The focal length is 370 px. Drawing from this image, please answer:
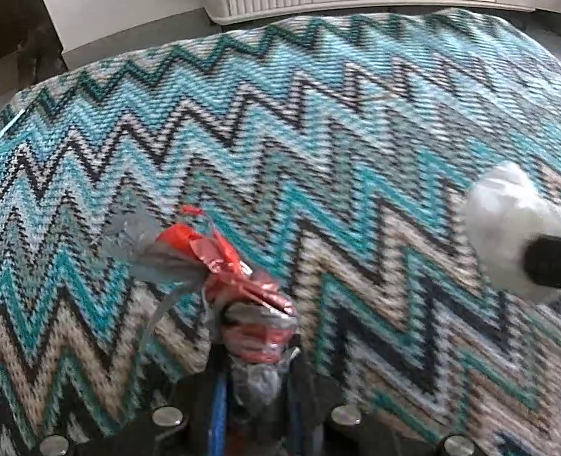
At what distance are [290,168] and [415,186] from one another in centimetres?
7.2

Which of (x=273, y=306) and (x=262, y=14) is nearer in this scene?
(x=273, y=306)

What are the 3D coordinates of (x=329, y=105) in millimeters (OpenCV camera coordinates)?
(33, -83, 242)

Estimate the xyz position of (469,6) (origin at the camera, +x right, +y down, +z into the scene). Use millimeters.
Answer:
(837, -969, 1265)

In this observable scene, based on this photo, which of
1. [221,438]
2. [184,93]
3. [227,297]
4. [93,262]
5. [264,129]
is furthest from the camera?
[184,93]

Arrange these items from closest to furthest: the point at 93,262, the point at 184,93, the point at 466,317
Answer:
the point at 466,317 < the point at 93,262 < the point at 184,93

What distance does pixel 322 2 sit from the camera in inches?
44.97

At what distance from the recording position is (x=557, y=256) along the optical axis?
4.04 inches

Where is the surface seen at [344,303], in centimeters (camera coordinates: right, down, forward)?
(2.9, 3.3, 16.2)

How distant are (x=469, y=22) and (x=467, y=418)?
38.4 cm

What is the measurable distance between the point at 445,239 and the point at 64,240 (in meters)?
0.21

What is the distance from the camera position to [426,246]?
0.18 metres

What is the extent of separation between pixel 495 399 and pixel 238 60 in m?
0.29

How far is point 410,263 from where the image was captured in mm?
172

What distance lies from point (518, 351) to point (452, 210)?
0.273 feet

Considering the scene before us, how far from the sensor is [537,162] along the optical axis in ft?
0.69

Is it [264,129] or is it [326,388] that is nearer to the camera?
[326,388]

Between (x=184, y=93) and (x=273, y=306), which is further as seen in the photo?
(x=184, y=93)

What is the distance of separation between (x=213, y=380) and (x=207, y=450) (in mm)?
24

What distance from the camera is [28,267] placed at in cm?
17.6

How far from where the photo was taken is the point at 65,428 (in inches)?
5.02

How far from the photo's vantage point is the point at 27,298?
0.542 feet

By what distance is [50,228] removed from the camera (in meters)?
0.19
